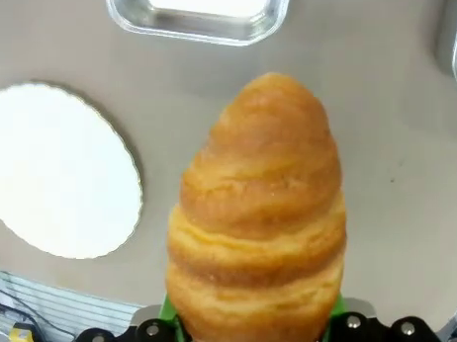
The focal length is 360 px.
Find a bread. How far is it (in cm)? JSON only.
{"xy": [257, 234], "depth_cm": 9.2}
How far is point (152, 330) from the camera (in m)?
0.100
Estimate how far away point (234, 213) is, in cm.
9.1
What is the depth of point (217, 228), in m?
0.094
